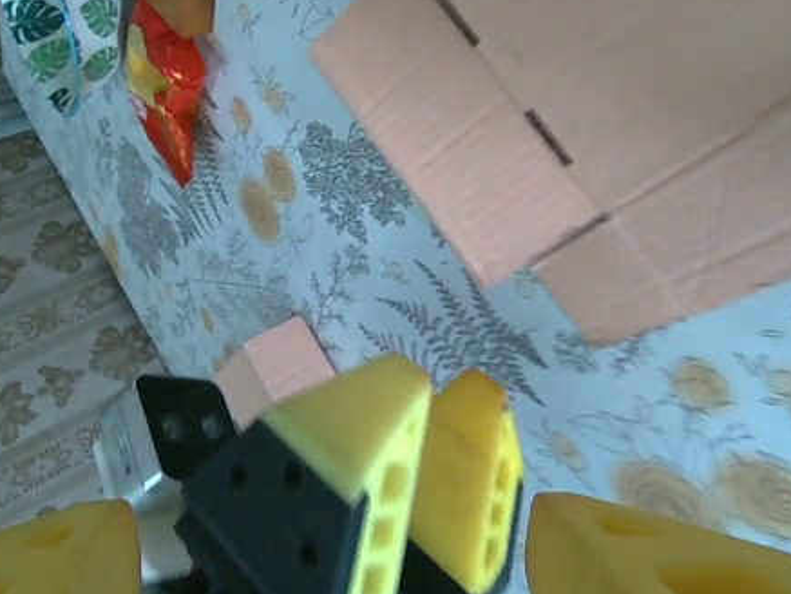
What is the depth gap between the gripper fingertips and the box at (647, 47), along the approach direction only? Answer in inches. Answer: 5 inches
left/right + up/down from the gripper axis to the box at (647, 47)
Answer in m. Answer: right 0.08 metres and up 0.05 metres
